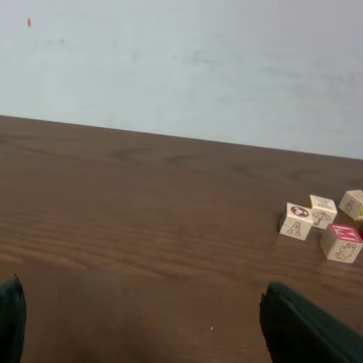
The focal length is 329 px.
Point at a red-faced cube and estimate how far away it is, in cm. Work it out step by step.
Position in the image: (343, 242)
Opposite edges: (338, 261), (345, 225)
Size in the image = √((345 − 338)² + (261 − 225)²) = 37 px
Actual size ≈ 4.2 cm
Depth = focal length × actual size / size in the image = 329 × 4.2 / 37 = 37.3 cm
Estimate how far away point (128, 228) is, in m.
0.377
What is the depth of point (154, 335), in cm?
26.5
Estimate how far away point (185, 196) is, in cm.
44.6
